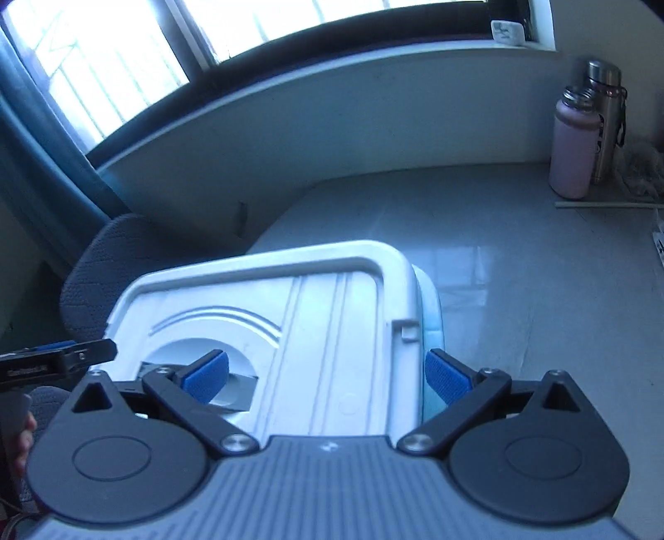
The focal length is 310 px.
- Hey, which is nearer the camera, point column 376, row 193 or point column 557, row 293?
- It's point column 557, row 293.
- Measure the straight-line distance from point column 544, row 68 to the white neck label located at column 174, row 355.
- I'd need a view that shows the white neck label, and this one doesn't.
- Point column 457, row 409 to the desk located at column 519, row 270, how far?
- Roughly 378 mm in a straight line.
